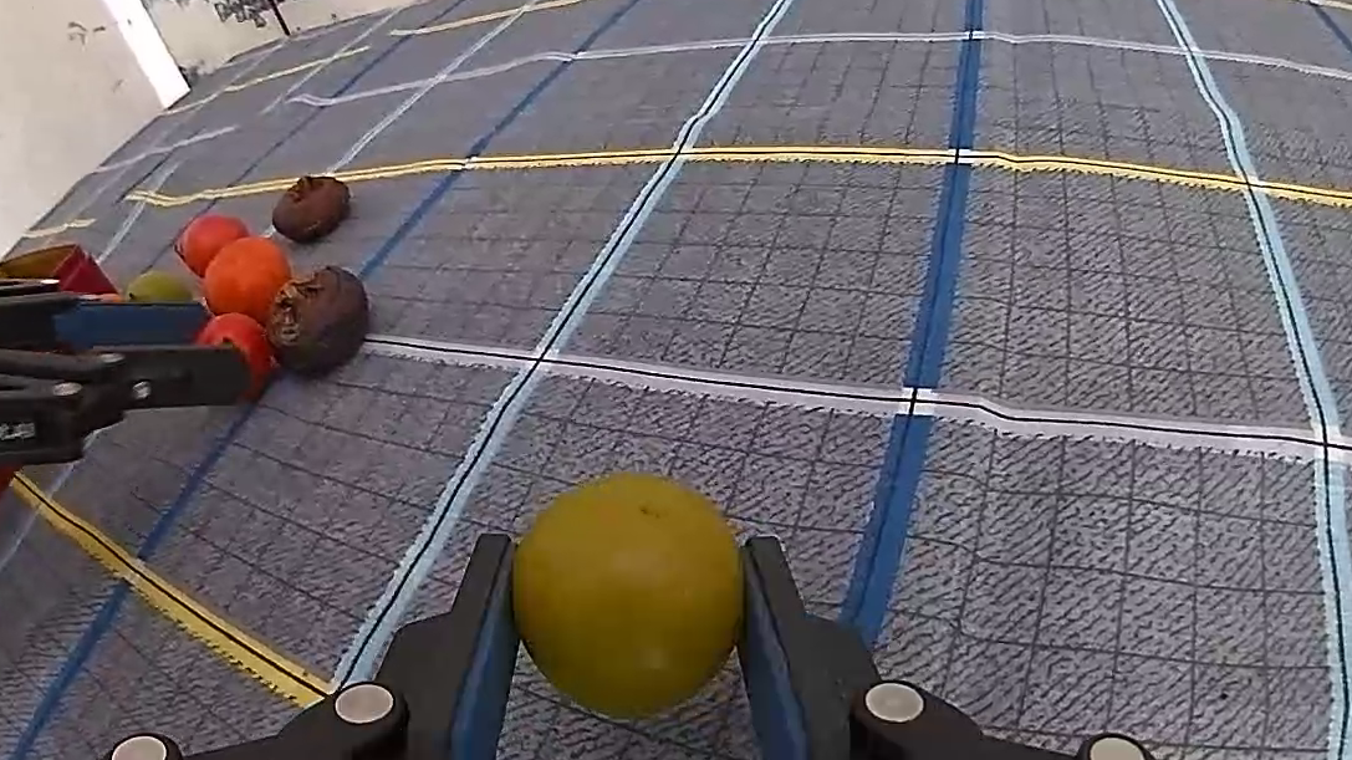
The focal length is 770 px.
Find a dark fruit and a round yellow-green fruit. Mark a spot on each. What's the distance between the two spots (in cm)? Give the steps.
Dark fruit: at (316, 327), depth ≈ 24.0 cm
Round yellow-green fruit: at (627, 574), depth ≈ 9.6 cm
Gap in the image plane ≈ 11.0 cm
Depth gap = 24.0 − 9.6 = 14.4 cm
Straight-line distance = √(gap in the image plane² + depth gap²) = √(11.0² + 14.4²) = 18.1 cm
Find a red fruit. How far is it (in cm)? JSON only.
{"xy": [240, 332], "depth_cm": 24.2}
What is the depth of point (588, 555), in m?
0.098
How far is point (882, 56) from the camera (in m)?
0.301
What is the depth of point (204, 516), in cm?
21.5
